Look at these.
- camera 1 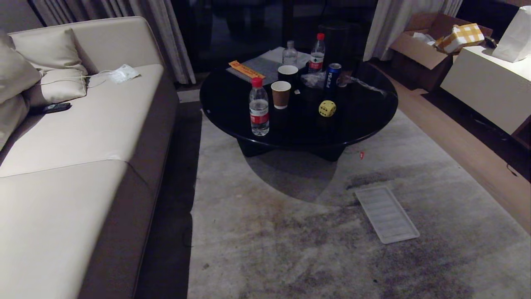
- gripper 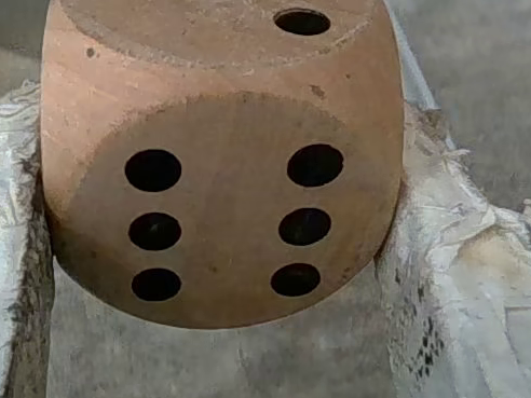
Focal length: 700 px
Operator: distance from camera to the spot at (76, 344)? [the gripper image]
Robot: Roughly 69.8 cm.
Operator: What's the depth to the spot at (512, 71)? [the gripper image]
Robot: The depth is 89.6 cm.
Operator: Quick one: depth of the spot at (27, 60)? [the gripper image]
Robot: 85.9 cm or so.
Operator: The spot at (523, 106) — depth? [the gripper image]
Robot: Depth: 87.2 cm.
